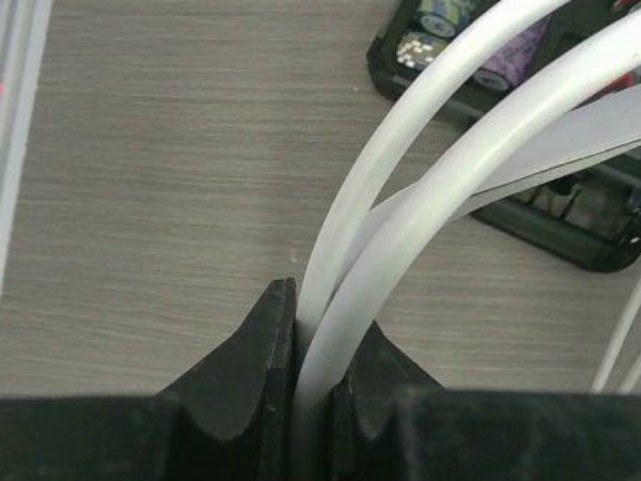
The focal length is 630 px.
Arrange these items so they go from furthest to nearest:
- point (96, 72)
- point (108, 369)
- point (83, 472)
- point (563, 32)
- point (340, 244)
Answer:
point (96, 72) → point (108, 369) → point (563, 32) → point (340, 244) → point (83, 472)

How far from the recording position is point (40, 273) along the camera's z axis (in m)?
0.521

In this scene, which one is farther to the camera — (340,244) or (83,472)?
(340,244)

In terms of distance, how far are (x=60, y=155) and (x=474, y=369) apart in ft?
1.251

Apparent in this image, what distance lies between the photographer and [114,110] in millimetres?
535

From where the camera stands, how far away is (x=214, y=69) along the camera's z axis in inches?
20.86

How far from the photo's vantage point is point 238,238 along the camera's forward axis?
0.505 m

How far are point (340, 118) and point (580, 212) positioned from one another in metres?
0.198

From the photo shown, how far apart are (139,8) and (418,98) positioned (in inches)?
20.14

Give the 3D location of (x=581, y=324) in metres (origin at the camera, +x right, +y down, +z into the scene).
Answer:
(0.192, 0.061, 0.463)

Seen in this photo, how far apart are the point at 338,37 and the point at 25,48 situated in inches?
11.31

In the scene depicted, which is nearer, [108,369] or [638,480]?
[638,480]

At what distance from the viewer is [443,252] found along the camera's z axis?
0.483 meters

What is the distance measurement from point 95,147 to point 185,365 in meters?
0.199

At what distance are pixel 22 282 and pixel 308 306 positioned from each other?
486 millimetres

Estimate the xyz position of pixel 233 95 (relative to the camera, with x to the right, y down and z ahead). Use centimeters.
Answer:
(-7.2, -12.1, 52.4)

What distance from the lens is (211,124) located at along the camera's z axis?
0.522 metres

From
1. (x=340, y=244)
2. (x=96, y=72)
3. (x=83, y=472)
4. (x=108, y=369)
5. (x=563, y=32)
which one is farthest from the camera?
(x=96, y=72)

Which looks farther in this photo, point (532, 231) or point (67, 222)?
point (67, 222)

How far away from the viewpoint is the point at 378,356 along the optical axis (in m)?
0.093

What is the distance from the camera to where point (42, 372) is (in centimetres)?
50.8

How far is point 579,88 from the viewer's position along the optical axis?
0.079m

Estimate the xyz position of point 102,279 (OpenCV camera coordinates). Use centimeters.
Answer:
(-17.7, 3.1, 51.4)
